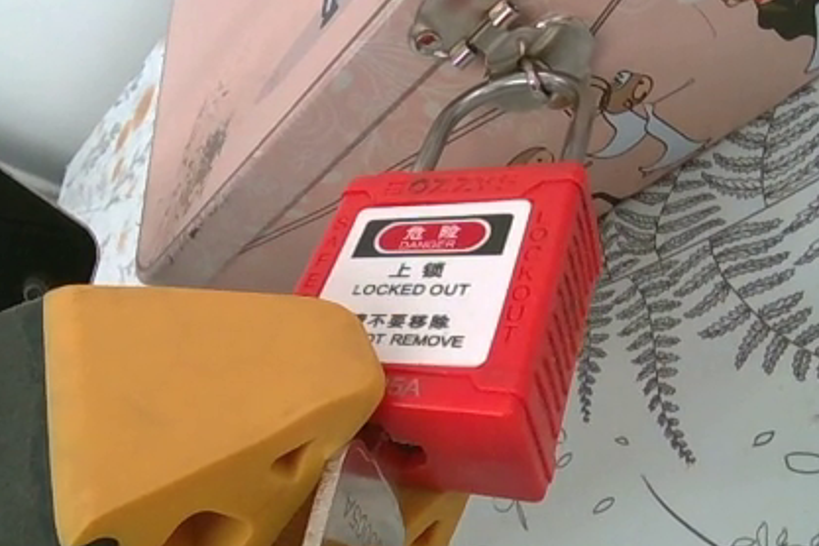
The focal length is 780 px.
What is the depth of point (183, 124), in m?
0.23
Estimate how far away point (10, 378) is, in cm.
9.2
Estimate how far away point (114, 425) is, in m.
0.08
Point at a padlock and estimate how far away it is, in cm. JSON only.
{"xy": [466, 270], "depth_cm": 10.2}
